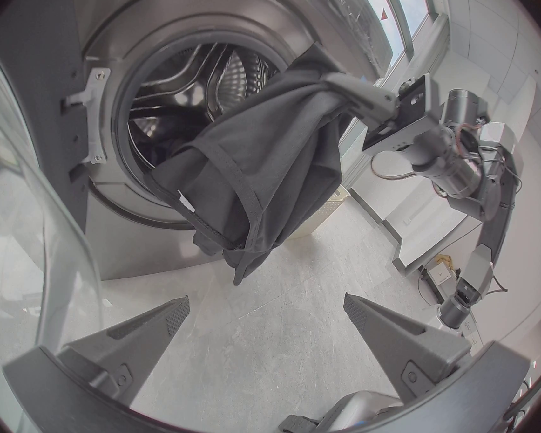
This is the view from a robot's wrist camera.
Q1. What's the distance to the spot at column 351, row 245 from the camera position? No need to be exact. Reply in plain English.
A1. Maybe 50 inches.

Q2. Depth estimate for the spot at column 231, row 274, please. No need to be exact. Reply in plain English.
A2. Estimated at 23 inches.

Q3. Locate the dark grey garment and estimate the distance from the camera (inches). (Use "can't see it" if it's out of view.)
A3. column 264, row 162, 5 inches

